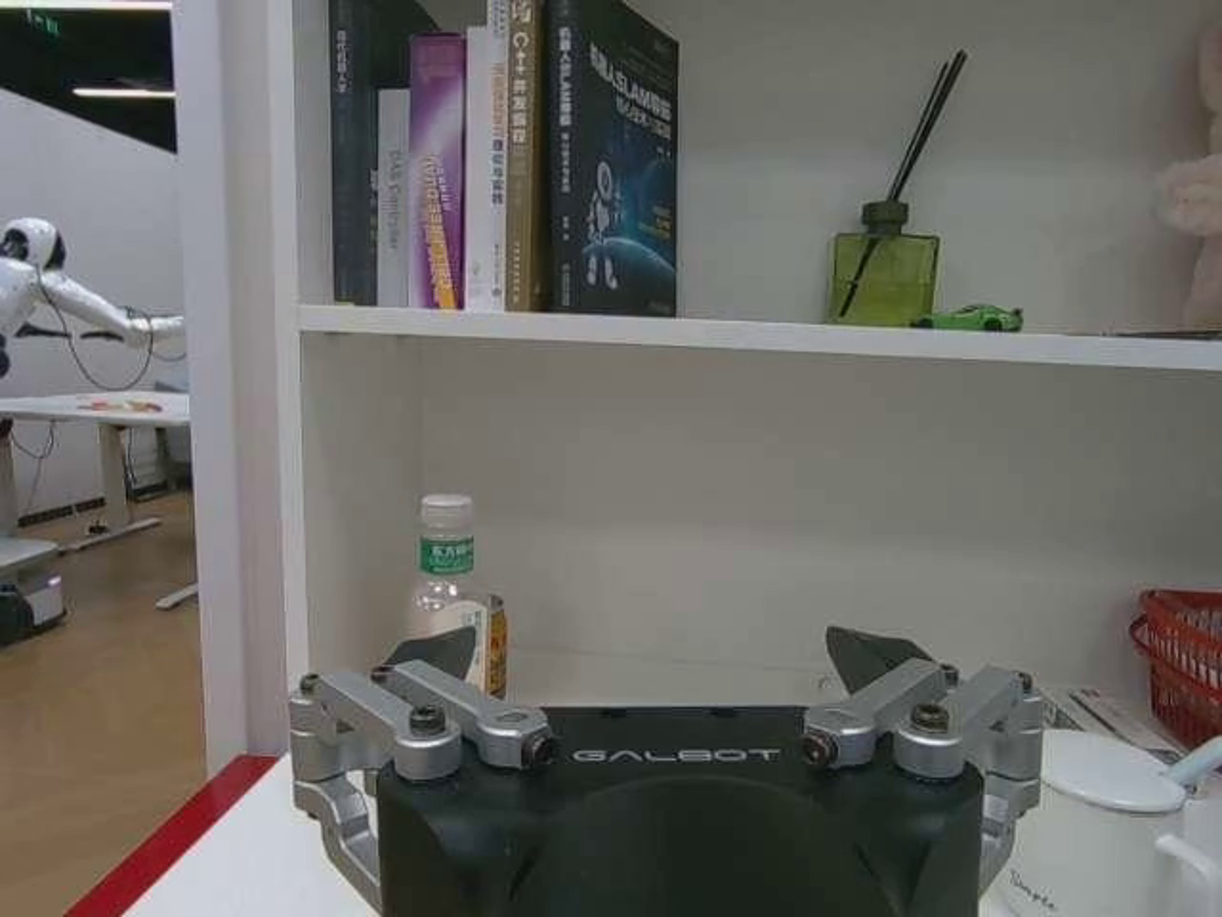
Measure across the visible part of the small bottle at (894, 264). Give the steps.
Actual size ≈ 8.9 cm
Edges: (834, 260), (937, 267)
Size in the image = √((937 - 834)² + (267 - 260)²) = 103 px
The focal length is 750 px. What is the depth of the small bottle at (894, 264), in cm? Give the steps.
Distance = focal length · actual size / size in the image = 750 · 8.9 / 103 = 64.8 cm
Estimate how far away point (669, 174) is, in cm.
68.5
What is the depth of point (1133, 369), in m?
0.697
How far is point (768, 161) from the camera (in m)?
0.699
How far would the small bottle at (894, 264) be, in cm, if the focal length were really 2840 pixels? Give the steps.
Distance = focal length · actual size / size in the image = 2840 · 8.9 / 103 = 245.4 cm
